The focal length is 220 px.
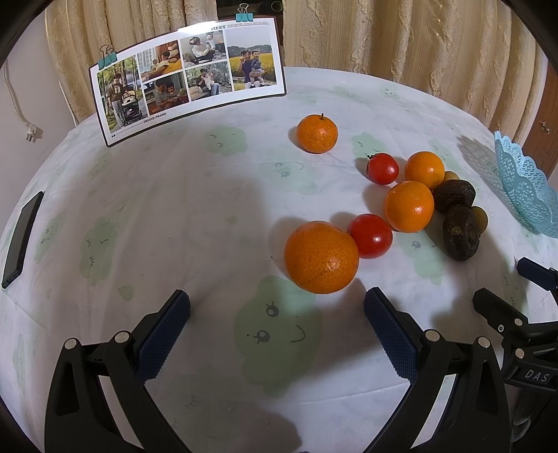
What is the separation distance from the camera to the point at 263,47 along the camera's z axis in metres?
0.233

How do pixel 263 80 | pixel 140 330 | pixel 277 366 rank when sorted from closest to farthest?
pixel 140 330
pixel 277 366
pixel 263 80

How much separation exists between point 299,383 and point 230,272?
7.3cm

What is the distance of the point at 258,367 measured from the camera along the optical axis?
9.1 centimetres

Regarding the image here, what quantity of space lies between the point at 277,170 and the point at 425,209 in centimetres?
12.0

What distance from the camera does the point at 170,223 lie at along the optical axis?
0.475ft

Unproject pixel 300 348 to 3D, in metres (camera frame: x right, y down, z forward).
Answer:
(0.012, 0.060, 0.097)

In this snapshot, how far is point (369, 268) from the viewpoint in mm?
122

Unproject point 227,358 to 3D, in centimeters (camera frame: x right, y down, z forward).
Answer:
(-2.5, 6.5, 9.4)

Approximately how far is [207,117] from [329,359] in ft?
0.958

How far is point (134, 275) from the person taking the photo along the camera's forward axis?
0.120 metres

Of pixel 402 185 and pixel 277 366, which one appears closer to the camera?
pixel 277 366

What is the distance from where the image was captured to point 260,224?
0.143 metres

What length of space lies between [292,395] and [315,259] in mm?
70

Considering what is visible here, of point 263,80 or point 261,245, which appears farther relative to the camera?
point 263,80

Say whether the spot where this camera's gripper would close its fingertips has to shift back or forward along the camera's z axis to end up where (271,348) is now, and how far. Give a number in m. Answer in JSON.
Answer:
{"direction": "back", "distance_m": 0.033}

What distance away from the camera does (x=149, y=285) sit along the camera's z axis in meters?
0.116

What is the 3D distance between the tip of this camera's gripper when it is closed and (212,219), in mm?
64

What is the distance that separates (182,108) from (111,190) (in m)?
0.159

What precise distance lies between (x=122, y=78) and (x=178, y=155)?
0.595 feet

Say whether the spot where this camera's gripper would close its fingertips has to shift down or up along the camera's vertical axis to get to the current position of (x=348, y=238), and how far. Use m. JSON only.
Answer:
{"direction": "up", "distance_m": 0.031}

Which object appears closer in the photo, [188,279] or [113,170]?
[188,279]

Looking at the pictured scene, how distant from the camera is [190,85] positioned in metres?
0.236

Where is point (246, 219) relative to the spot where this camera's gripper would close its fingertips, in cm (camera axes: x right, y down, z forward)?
(-2.0, -4.2, 1.5)

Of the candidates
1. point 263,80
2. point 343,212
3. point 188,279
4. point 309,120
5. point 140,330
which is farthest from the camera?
point 263,80

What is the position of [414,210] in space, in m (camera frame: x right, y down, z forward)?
(0.089, -0.013, 0.118)

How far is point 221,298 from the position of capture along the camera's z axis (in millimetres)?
113
